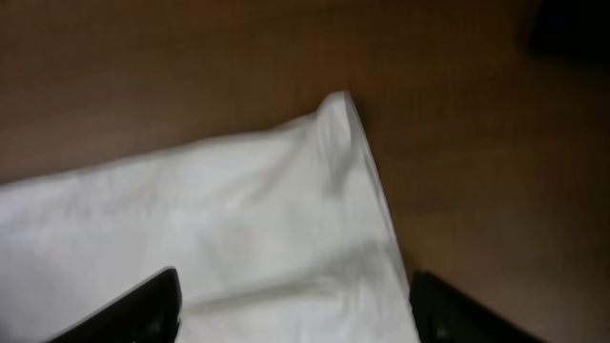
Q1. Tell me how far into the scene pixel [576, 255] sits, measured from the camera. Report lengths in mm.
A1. Roughly 221 millimetres.

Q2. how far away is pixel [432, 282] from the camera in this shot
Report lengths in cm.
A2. I'd say 8.2 centimetres.

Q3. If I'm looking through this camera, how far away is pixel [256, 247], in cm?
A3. Somewhere near 25.6 centimetres.

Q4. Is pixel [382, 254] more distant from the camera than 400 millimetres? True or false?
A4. false

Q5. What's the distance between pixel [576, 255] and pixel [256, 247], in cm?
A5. It comes to 23.8 centimetres.

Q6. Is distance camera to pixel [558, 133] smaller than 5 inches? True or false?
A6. false

